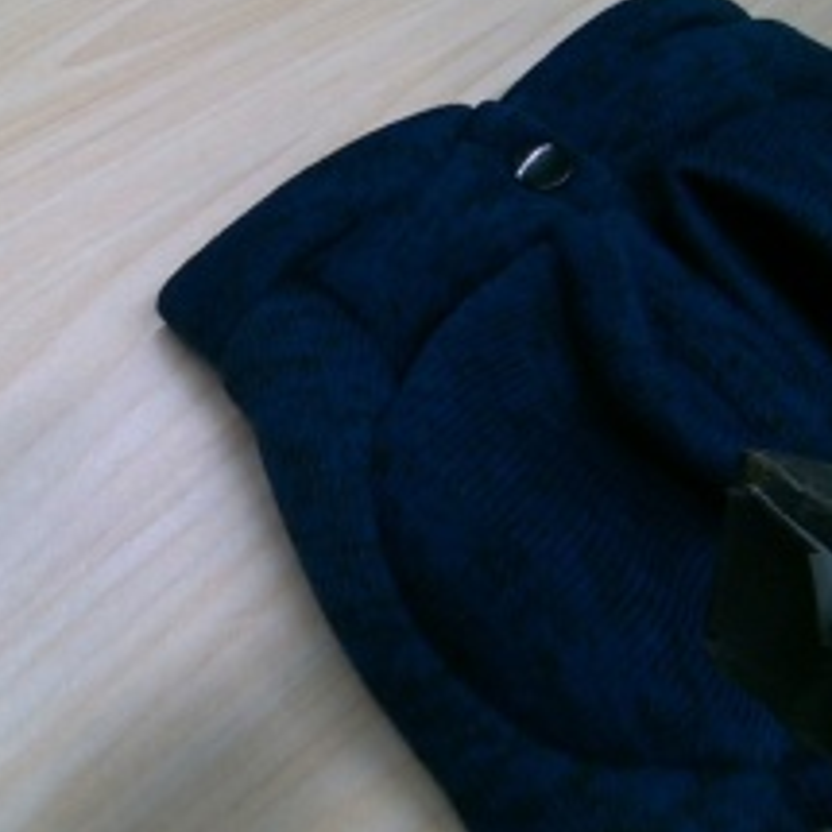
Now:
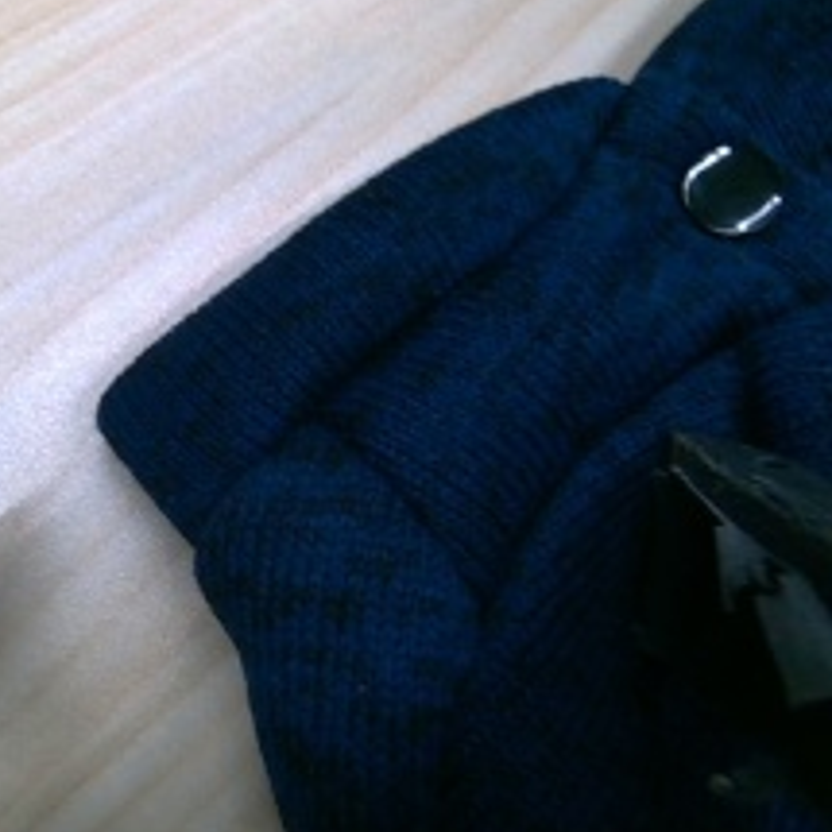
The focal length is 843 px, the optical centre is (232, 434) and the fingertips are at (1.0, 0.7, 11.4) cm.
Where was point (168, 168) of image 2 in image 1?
[192, 177]
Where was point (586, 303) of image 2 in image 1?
[449, 211]
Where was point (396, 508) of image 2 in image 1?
[340, 313]
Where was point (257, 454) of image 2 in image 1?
[259, 295]
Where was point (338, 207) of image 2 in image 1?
[301, 177]
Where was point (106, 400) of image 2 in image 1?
[162, 292]
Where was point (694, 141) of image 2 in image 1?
[515, 136]
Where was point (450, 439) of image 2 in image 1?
[370, 274]
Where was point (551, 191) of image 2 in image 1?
[430, 161]
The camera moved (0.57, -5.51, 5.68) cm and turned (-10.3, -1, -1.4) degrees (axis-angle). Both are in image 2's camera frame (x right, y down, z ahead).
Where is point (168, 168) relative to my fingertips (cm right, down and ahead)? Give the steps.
In image 1: (192, 177)
Lens distortion: small
Without the rotation = (192, 177) rotated by (10.3, 1, 1.4) degrees = (213, -1)
Disparity in y = -1 − 168 = -169 px
Pixels from centre = -1 − 434 = -435 px
Depth = (focal length × move down − pixels from centre × move ahead) ÷ disparity = (843 × (-5.51) − (-435) × 5.68) ÷ (-169) = (-4644.93 − (-2470.8)) ÷ (-169) = -2174.13 ÷ (-169) = 12.9 cm
Right of the camera = (x − centre x) × depth ÷ focal length = (168 − 232) × 12.9 ÷ 843 = -1.0 cm
Down from the camera = (y − centre y) × depth ÷ focal length = (168 − 434) × 12.9 ÷ 843 = -4.1 cm
Offset = (right, down, depth) − fingertips = (-1.0, -4.1, 12.9) − (1.0, 0.7, 11.4) = (-2.0, -4.8, 1.5) cm
Between the fingers? no
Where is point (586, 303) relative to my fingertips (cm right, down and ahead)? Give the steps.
In image 1: (449, 211)
Lens distortion: small
Without the rotation = (449, 211) rotated by (10.3, 1, 1.4) degrees = (488, 43)
Disparity in y = 43 − 303 = -260 px
Pixels from centre = 43 − 434 = -391 px
Depth = (focal length × move down − pixels from centre × move ahead) ÷ disparity = (843 × (-5.51) − (-391) × 5.68) ÷ (-260) = (-4644.93 − (-2220.88)) ÷ (-260) = -2424.05 ÷ (-260) = 9.3 cm
Right of the camera = (x − centre x) × depth ÷ focal length = (586 − 232) × 9.3 ÷ 843 = 3.9 cm
Down from the camera = (y − centre y) × depth ÷ focal length = (303 − 434) × 9.3 ÷ 843 = -1.4 cm
Offset = (right, down, depth) − fingertips = (3.9, -1.4, 9.3) − (1.0, 0.7, 11.4) = (2.9, -2.1, -2.1) cm
Between the fingers? no
